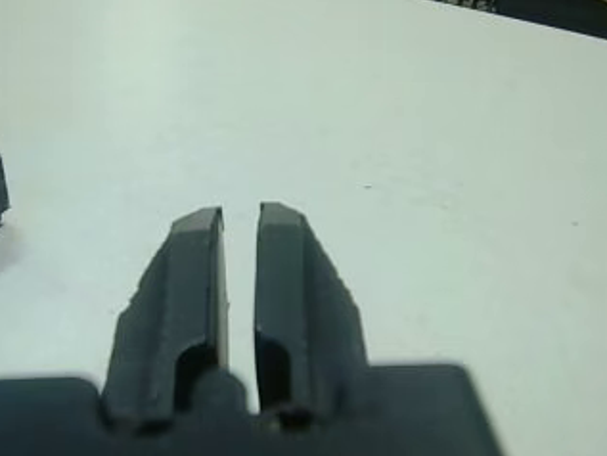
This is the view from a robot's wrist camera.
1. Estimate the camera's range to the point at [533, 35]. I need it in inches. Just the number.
21.5
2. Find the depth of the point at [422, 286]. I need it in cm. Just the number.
23.2
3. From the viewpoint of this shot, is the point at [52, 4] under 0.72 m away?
Yep.
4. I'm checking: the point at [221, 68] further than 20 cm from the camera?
Yep.
